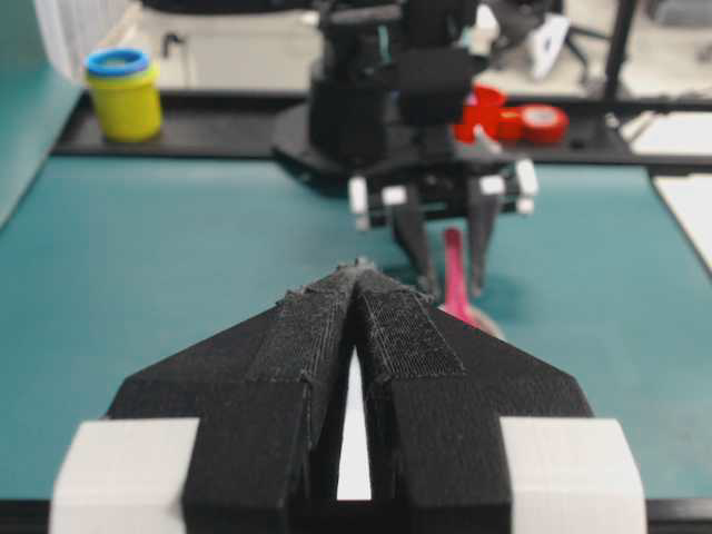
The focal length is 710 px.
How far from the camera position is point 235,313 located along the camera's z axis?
1.805ft

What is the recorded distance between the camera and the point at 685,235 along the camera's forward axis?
2.145 ft

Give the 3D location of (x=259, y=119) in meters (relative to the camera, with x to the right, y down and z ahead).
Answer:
(-0.099, -0.169, 0.837)

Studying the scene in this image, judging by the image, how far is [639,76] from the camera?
3253 mm

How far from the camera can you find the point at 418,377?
6.7 cm

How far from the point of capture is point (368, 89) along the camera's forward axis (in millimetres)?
690

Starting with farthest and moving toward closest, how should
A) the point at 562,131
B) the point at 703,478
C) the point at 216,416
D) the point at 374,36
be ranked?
the point at 562,131 > the point at 374,36 > the point at 703,478 > the point at 216,416

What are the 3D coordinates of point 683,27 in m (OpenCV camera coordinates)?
(1.798, -1.243, 3.712)

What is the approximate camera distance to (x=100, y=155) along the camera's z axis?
742 millimetres

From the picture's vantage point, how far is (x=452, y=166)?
548 millimetres

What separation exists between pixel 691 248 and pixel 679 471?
0.866 feet

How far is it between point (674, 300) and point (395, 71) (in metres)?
0.29

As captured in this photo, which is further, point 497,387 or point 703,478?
point 703,478

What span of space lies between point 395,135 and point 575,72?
2616 mm

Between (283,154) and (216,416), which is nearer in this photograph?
(216,416)

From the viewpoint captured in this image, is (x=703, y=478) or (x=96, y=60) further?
(x=96, y=60)

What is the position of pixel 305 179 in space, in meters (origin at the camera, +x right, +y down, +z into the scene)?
(-0.038, -0.084, 0.717)

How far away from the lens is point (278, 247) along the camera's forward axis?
622 millimetres

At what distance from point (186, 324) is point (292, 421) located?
493mm

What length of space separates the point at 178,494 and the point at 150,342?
1.599 feet

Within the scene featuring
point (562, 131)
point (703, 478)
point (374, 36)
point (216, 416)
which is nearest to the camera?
point (216, 416)

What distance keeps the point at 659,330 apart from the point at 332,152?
1.157 feet

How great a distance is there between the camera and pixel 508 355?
75 millimetres
